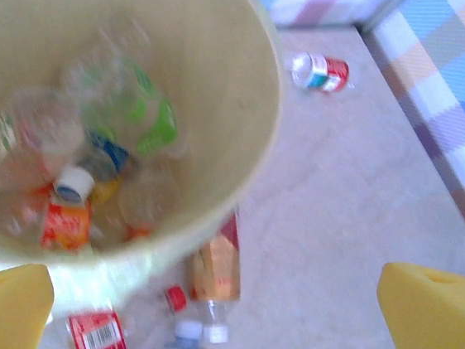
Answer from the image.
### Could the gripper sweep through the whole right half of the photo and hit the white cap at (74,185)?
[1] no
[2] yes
[1]

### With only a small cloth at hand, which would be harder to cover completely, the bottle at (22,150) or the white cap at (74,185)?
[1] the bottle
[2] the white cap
[1]

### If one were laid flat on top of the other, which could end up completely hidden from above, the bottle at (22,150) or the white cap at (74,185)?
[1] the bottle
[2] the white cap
[2]

